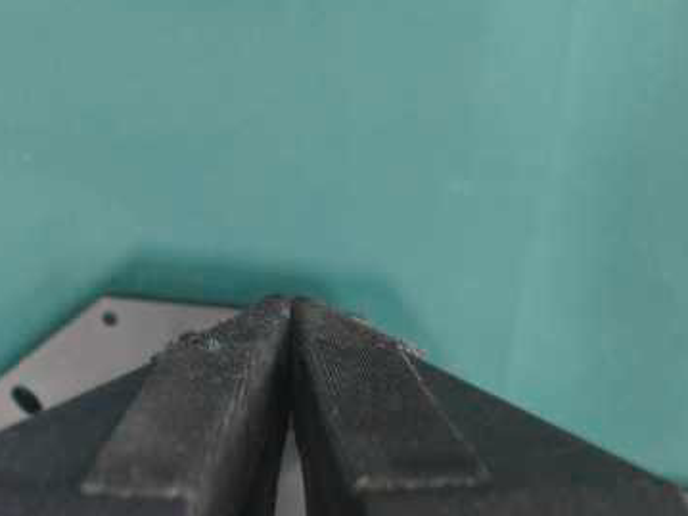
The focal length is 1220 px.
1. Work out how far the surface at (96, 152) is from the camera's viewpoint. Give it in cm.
39.5 centimetres
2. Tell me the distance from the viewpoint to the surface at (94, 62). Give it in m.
0.388 metres
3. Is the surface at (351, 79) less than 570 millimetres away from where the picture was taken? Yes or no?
yes
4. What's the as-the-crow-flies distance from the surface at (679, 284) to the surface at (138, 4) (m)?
0.204 metres
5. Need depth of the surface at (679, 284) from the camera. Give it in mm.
423 millimetres
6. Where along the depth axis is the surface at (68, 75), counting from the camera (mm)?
389 millimetres
